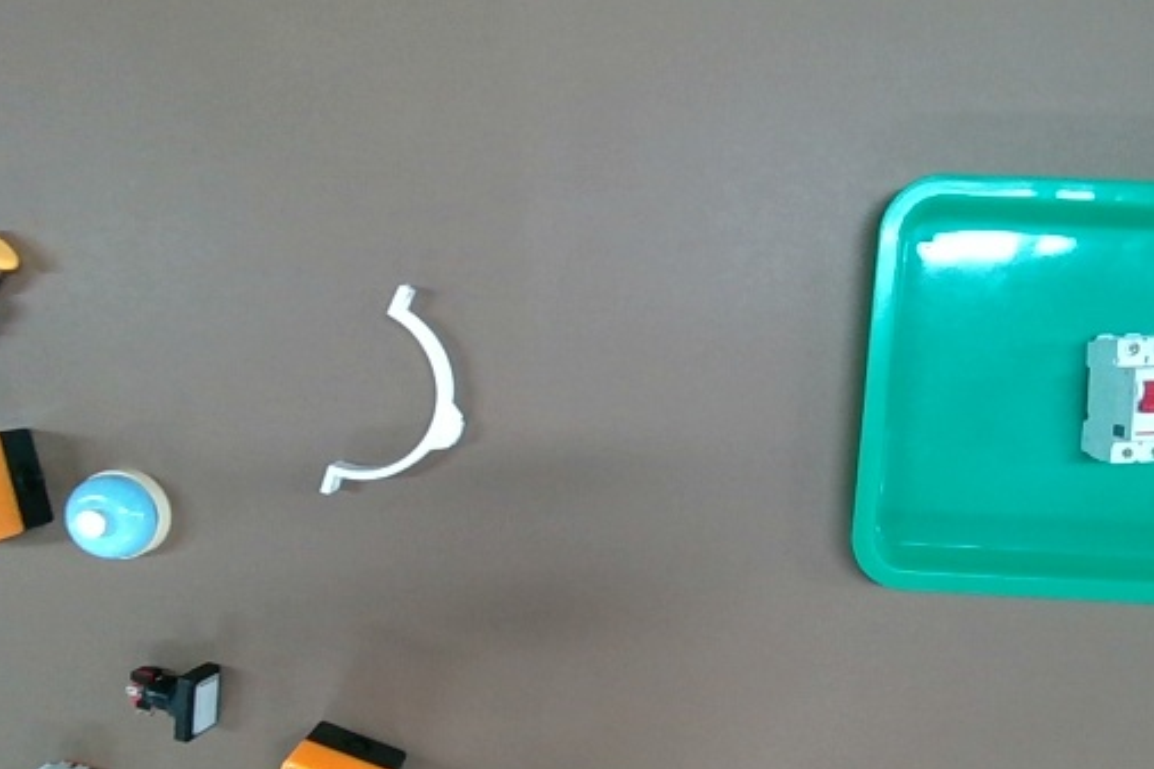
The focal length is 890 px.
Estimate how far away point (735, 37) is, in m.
0.550
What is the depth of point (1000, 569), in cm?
59.0
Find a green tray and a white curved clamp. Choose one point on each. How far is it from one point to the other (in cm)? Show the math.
Green tray: pixel (1002, 274), depth ≈ 57.1 cm
White curved clamp: pixel (450, 423), depth ≈ 59.2 cm
Gap across the image ≈ 37.5 cm
Depth gap = 59.2 − 57.1 = 2.1 cm
Straight-line distance = √(gap across the image² + depth gap²) = √(37.5² + 2.1²) = 37.6 cm
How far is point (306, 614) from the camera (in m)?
0.647
